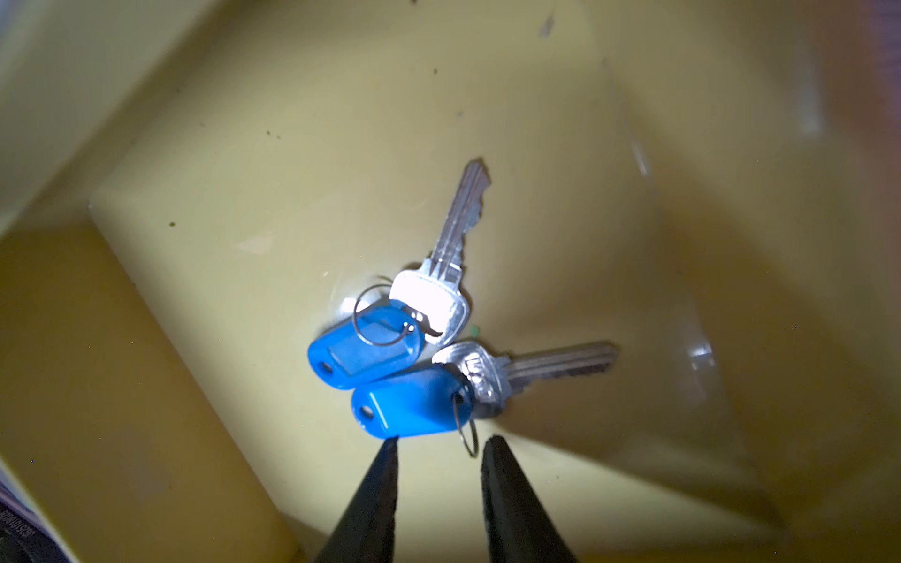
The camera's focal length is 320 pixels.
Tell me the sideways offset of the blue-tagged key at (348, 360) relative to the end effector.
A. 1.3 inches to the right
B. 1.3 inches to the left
B.
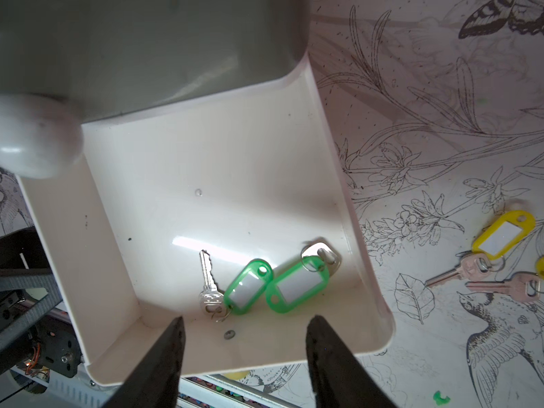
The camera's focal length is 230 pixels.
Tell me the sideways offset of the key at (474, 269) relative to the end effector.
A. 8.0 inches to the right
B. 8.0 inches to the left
A.
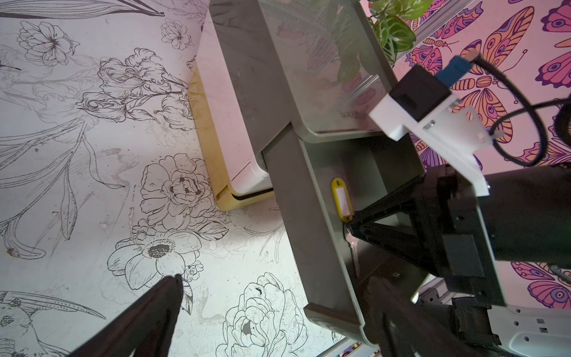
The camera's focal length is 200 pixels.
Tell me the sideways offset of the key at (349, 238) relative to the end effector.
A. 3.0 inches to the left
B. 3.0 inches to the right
B.
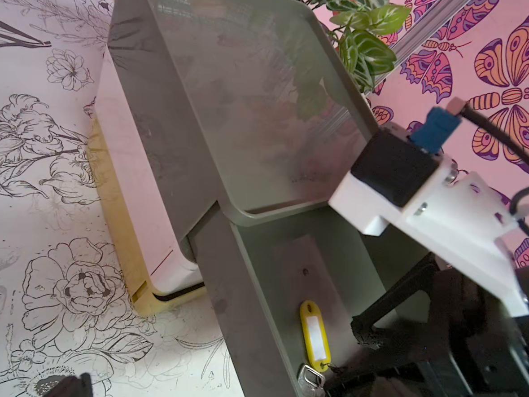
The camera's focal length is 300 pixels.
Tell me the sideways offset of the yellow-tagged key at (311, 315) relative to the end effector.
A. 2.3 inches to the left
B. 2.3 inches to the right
B.
